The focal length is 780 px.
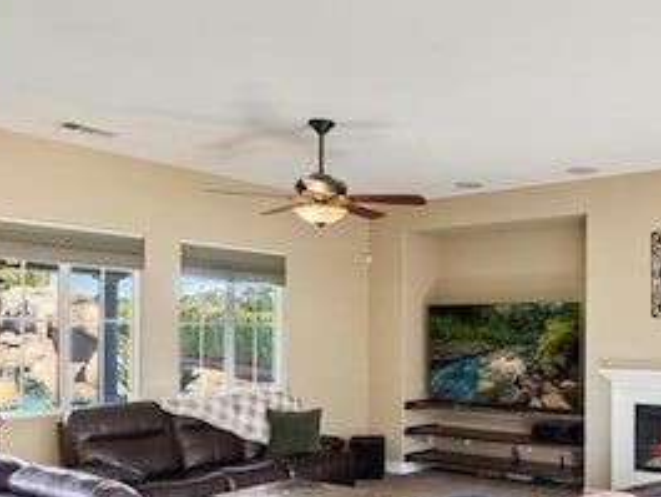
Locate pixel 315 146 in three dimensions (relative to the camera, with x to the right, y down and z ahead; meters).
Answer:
(-0.07, -0.77, 6.28)

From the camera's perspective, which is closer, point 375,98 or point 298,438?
point 375,98

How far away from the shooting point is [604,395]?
21.6 ft

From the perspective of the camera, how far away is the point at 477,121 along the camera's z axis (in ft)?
17.3

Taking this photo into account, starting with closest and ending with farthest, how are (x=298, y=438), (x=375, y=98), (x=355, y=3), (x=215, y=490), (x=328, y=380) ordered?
(x=355, y=3) < (x=375, y=98) < (x=215, y=490) < (x=298, y=438) < (x=328, y=380)

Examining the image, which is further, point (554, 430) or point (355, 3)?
point (554, 430)

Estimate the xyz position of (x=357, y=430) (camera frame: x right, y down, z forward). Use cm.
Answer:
(32, 203, 858)

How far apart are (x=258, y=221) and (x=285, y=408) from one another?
182cm

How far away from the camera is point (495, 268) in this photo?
829cm

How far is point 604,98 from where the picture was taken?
4642mm

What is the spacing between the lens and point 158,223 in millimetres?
7065

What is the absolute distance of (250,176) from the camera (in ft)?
24.6

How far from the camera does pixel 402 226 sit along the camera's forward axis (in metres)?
8.53

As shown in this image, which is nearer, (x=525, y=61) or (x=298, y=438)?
(x=525, y=61)

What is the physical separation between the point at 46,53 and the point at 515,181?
4.11m

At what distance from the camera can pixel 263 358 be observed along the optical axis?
794cm

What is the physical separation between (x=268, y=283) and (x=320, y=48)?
400 centimetres

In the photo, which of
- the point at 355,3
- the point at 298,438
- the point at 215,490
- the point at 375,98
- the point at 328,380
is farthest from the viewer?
the point at 328,380

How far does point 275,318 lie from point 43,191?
2499 millimetres

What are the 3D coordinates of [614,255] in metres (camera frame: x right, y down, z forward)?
(2.54, 0.05, 6.65)

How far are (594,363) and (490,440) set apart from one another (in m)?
1.45

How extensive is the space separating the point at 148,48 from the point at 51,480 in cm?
225

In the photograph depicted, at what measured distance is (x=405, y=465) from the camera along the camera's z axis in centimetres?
825
